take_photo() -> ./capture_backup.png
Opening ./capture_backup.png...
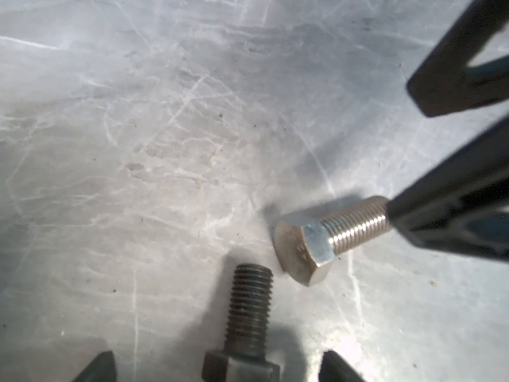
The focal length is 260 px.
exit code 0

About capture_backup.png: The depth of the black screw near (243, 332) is 9.0cm.
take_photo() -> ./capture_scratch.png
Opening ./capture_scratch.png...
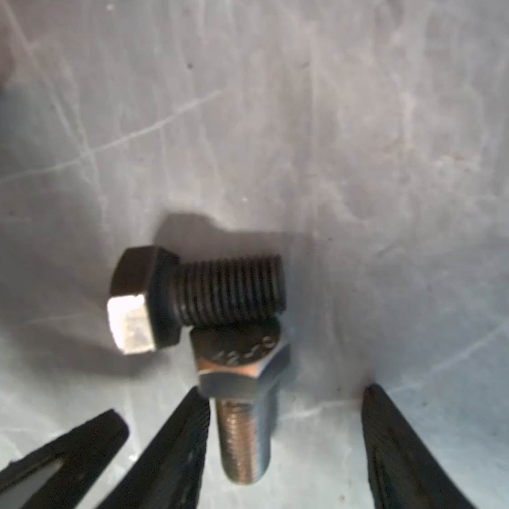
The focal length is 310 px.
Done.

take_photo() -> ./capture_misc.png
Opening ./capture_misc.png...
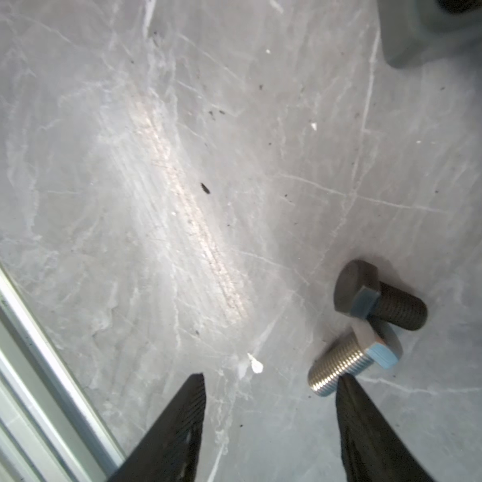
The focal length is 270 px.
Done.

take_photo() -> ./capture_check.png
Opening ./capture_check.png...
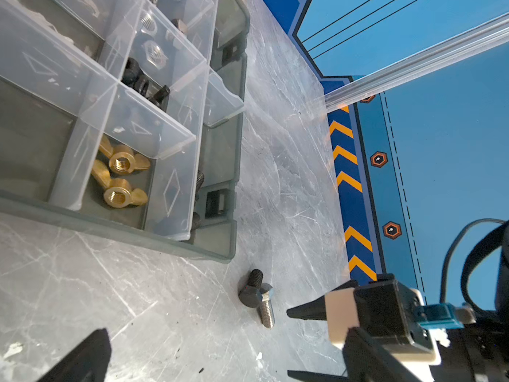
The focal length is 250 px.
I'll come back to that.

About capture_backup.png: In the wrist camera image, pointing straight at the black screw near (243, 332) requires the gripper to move up.
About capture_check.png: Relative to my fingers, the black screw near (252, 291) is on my right.
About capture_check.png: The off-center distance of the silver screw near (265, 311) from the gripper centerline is 4.9cm right.
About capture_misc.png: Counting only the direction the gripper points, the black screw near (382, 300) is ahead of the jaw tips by 3.4cm.
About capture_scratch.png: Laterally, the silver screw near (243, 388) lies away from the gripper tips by 0.9cm left.
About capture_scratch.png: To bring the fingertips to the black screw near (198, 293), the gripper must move 2.0cm left, 4.1cm up and 0.2cm back.
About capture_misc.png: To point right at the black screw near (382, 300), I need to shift 5.2cm right and 0.7cm up.
